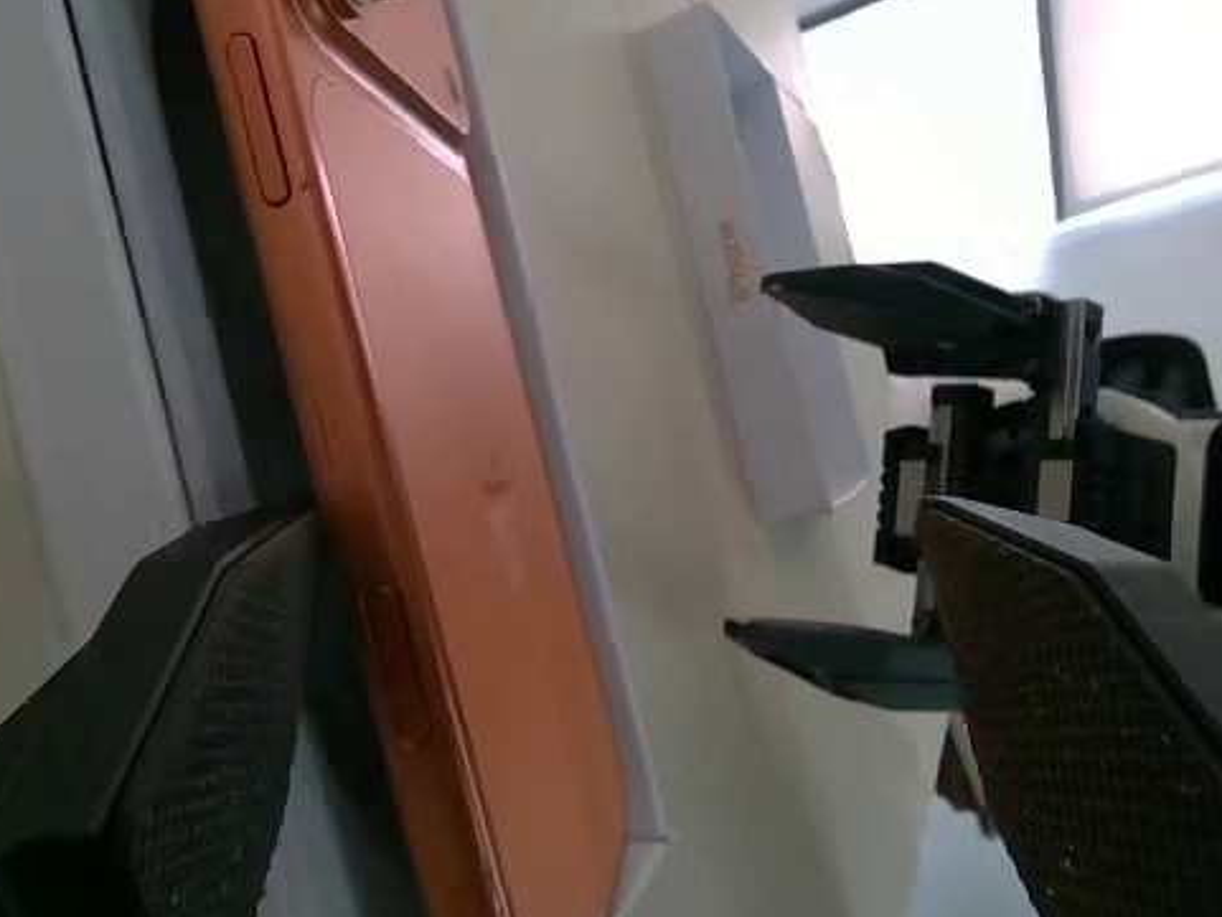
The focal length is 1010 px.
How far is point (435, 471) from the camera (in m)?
0.11
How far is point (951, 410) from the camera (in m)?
0.25
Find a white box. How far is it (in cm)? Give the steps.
Location: (725, 110)
Endpoints: (707, 6), (822, 511)
Apparent size = √((822 - 707)² + (511 - 6)²) = 518 px
Real size ≈ 20.0 cm
Depth = focal length · real size / apparent size = 1010 · 20.0 / 518 = 39.0 cm
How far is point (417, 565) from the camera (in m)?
0.10
